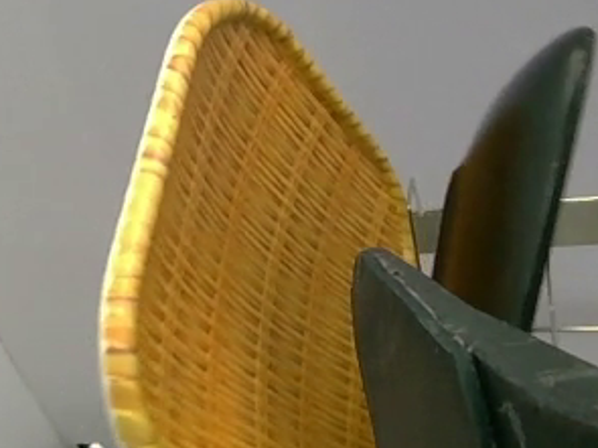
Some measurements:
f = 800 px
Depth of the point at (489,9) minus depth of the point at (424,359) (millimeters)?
Roughly 344 mm

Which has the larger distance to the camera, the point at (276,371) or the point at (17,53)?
The point at (17,53)

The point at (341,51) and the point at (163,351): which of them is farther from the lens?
The point at (341,51)

